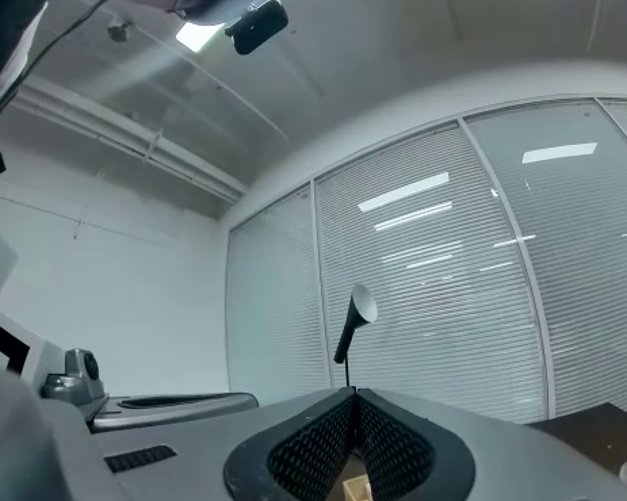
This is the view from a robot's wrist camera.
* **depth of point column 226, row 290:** 1846 mm
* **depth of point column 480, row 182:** 820 mm
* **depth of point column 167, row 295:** 1567 mm
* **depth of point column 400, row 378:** 767 mm
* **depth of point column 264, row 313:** 1447 mm
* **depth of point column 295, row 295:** 1314 mm
